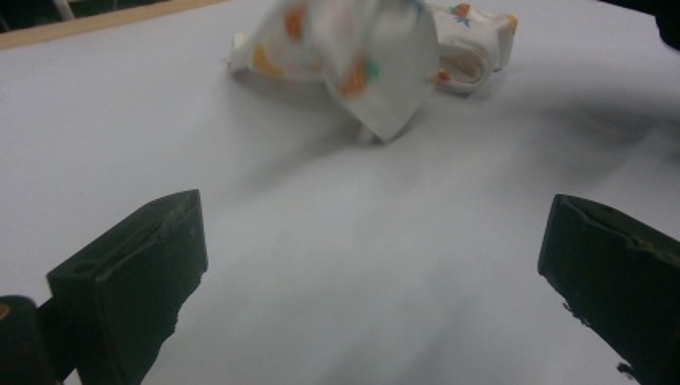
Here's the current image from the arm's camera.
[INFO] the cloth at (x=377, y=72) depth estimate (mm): 213
